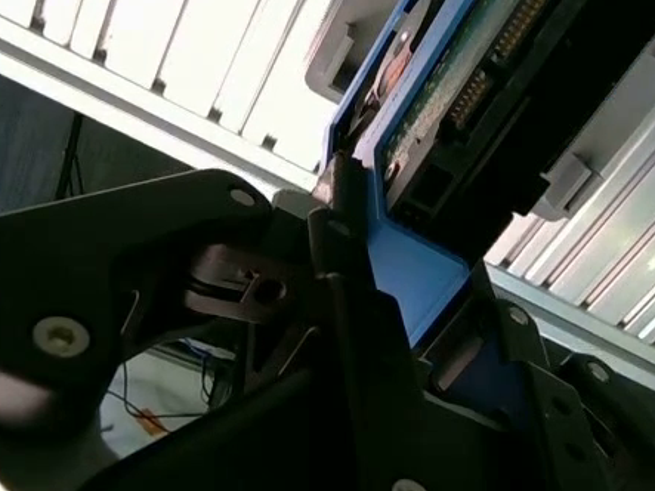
- Of point (195, 321) and point (70, 292), which sits deeper in the scene? Reply in plain English.
- Point (195, 321).
- Is the separation between point (416, 200) and the camera under 8 cm? Reply YES or NO.
- NO
- Depth reading at point (394, 275)? Reply in plain English.
- 13.1 cm.
- Is point (138, 286) nearer than 6 cm to the camera or not? Reply YES or NO.
- NO
- If I drew a straight line from point (394, 275) to point (138, 286), how long would it be? Reply in plain English.
- I get 5.8 cm.
- Pick the farther one: point (185, 403) or point (181, 479). Reply in plain English.
- point (185, 403)
